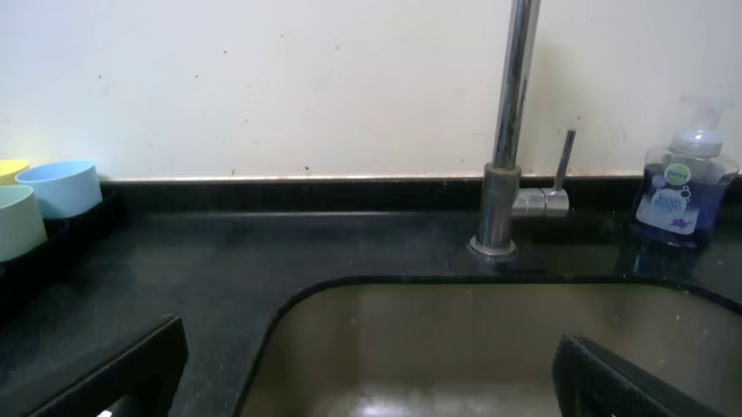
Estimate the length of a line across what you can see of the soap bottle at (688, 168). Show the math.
True size ≈ 17.2 cm
Opposite edges: (658, 240), (720, 97)
Size in pixels = √((720 − 658)² + (240 − 97)²) = 156 px
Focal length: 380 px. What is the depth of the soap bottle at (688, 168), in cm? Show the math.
Distance = focal length × true size ÷ size in pixels = 380 × 17.2 ÷ 156 = 41.9 cm
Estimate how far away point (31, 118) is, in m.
0.529
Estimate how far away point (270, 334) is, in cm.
32.5
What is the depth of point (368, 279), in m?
0.401
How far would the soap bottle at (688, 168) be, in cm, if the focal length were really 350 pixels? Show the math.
Distance = focal length × true size ÷ size in pixels = 350 × 17.2 ÷ 156 = 38.6 cm
